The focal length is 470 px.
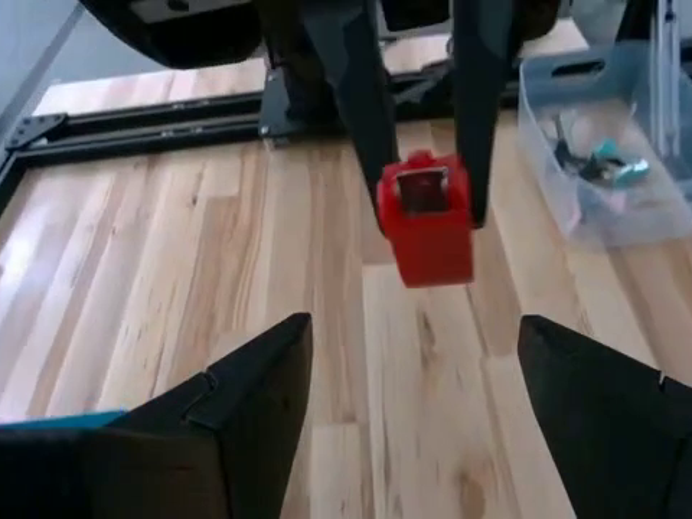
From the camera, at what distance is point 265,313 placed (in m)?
0.422

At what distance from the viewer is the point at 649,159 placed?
18.07 inches

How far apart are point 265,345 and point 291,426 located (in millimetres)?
17

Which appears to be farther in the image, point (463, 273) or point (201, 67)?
point (201, 67)

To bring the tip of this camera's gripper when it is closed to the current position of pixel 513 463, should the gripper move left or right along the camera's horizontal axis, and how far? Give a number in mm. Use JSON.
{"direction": "right", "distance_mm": 99}

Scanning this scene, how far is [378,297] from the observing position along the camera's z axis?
1.357 ft

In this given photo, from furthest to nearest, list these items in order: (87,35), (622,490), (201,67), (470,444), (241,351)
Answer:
1. (87,35)
2. (470,444)
3. (201,67)
4. (241,351)
5. (622,490)

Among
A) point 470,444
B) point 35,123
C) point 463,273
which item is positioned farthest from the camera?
point 35,123

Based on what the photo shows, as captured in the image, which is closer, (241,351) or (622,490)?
(622,490)

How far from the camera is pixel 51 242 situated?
1.702ft

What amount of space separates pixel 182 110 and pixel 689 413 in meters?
0.647

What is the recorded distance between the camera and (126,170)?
576 mm

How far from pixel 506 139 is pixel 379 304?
0.836ft

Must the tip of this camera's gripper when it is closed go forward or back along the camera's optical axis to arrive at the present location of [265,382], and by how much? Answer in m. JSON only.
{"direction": "back", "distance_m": 0.033}

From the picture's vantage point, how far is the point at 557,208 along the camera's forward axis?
425 millimetres

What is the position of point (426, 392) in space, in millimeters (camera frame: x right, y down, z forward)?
(62, 103, 355)

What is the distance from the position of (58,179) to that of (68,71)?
2.594m

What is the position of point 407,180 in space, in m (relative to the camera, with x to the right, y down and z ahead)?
(0.012, -0.015, 0.091)

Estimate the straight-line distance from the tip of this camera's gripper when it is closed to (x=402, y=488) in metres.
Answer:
0.251

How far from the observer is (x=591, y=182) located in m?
0.450

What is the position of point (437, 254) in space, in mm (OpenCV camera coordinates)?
(20, -1, 101)

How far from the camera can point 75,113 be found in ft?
2.187

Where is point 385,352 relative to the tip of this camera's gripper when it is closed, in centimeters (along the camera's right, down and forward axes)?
(1.6, 5.6, 27.3)

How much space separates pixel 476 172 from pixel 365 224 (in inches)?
14.16

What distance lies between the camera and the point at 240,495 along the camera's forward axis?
0.066 metres

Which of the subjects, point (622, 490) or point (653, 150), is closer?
point (622, 490)

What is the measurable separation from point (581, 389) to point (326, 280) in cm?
36.3
